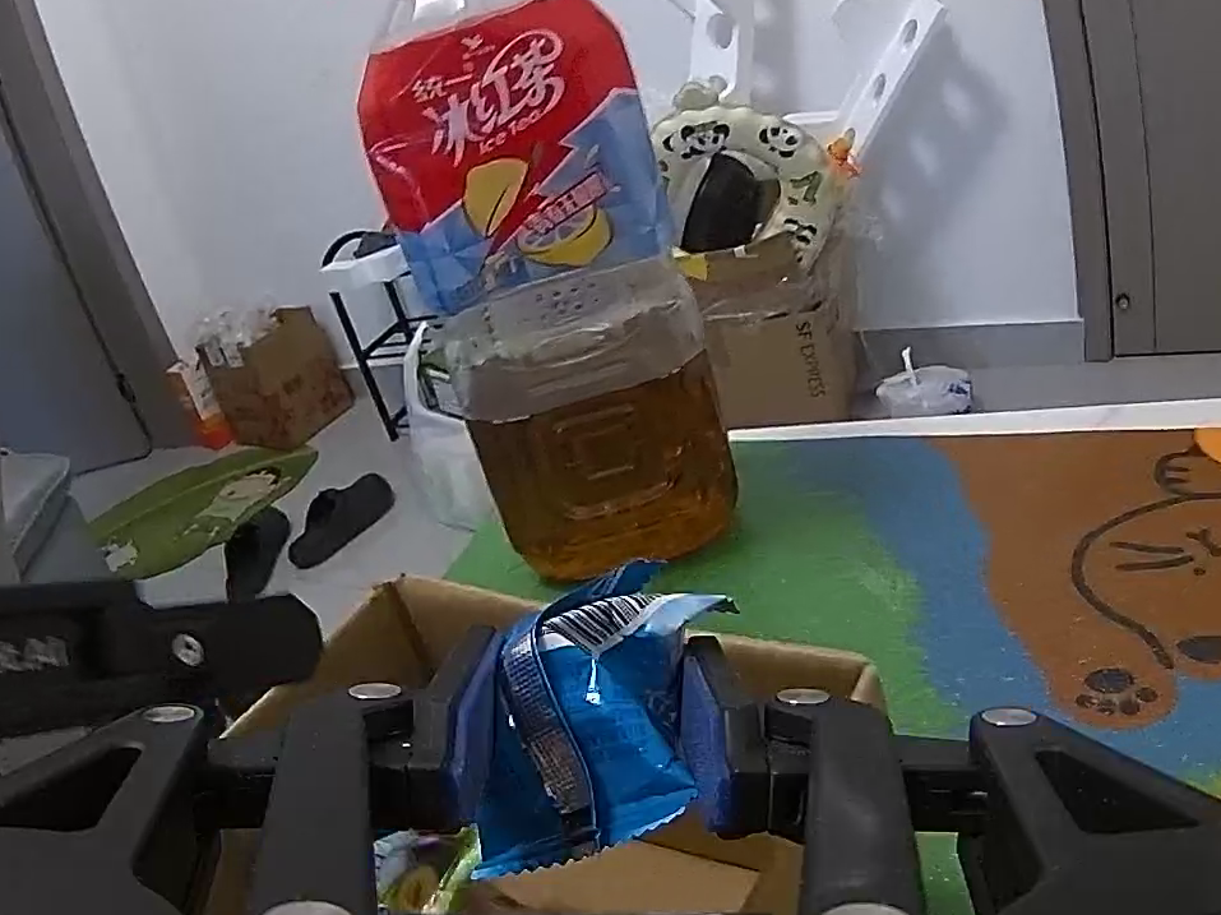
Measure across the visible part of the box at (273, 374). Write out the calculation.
Physical size ≈ 30.5 cm
Opposite edges: (257, 338), (305, 441)
Apparent size = √((305 − 257)² + (441 − 338)²) = 114 px
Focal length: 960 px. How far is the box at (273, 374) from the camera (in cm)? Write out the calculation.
Depth = focal length × physical size / apparent size = 960 × 30.5 / 114 = 256.8 cm
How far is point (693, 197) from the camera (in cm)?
159.8
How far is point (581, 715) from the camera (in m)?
0.125
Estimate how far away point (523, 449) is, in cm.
39.1
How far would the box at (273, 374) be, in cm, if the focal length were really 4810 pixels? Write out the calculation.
Depth = focal length × physical size / apparent size = 4810 × 30.5 / 114 = 1286.9 cm
